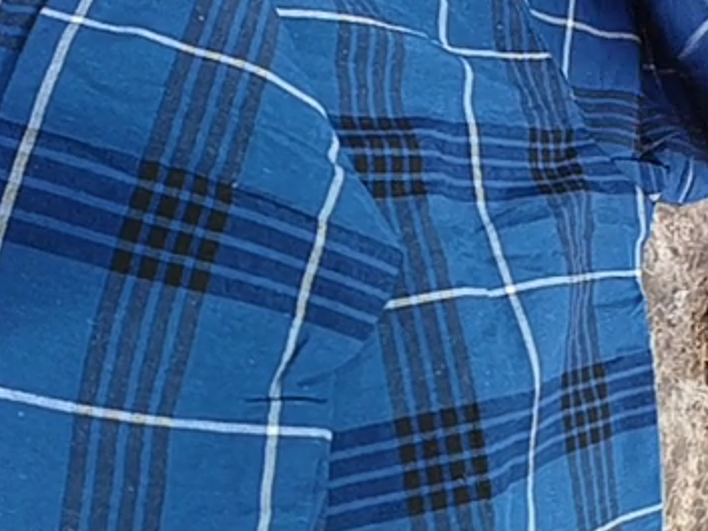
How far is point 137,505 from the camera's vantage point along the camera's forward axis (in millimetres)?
199

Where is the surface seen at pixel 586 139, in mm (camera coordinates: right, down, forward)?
(124, -68, 349)

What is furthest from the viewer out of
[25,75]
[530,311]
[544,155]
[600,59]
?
[600,59]

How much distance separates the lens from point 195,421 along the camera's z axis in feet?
0.704

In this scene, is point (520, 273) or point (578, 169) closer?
point (520, 273)

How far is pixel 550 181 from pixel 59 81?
0.751 feet

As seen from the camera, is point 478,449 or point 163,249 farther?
point 478,449

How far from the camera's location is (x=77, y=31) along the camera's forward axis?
206 mm

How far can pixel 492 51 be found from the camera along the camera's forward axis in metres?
0.325

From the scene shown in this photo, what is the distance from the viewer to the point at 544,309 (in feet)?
0.980

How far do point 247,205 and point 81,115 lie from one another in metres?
0.063

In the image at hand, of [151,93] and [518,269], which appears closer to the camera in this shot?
[151,93]

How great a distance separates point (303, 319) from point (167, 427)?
61 millimetres

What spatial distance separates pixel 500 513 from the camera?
261 mm

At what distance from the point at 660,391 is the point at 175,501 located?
28.0 cm

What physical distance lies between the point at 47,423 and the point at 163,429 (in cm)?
3.8

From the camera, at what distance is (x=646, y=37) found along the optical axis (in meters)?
0.387

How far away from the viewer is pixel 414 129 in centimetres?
29.3

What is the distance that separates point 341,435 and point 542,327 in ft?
0.345

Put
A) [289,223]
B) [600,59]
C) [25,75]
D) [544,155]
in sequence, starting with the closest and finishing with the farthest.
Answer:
[25,75] < [289,223] < [544,155] < [600,59]

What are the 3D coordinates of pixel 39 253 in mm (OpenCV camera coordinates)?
(-93, -4, 189)

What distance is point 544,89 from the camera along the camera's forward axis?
0.342m

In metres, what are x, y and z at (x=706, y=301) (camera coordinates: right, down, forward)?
(0.229, 0.020, 0.406)
